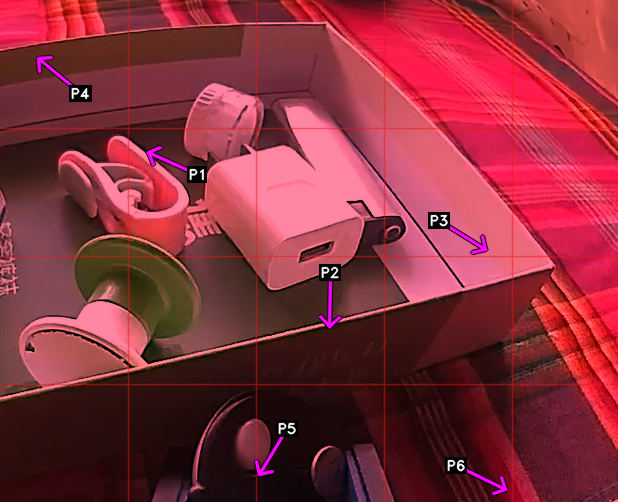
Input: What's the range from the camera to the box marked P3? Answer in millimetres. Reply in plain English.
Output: Its depth is about 176 millimeters.
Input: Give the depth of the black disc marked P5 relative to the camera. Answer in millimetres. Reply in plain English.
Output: Close to 106 millimeters.
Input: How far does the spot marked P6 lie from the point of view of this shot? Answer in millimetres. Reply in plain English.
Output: Approximately 139 millimeters.
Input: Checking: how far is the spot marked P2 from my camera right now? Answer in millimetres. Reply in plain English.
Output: It's about 119 millimeters away.
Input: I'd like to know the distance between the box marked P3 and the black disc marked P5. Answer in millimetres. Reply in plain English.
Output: approx 105 millimeters
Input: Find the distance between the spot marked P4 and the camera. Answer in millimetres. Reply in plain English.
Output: 189 millimeters from the camera.
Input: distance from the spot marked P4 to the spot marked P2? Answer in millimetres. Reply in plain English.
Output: They're about 152 millimeters apart.
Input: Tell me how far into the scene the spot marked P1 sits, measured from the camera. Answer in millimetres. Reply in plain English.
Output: The depth is 206 millimeters.
